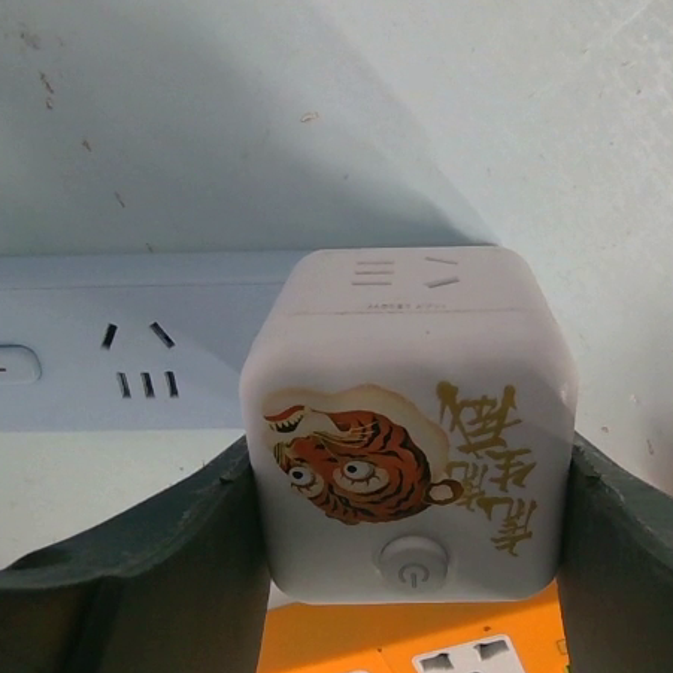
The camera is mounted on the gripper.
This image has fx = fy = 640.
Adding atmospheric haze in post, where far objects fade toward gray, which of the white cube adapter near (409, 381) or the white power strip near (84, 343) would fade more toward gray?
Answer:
The white power strip
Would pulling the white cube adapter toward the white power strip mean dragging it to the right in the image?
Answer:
No
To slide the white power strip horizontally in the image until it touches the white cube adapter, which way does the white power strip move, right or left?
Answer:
Right
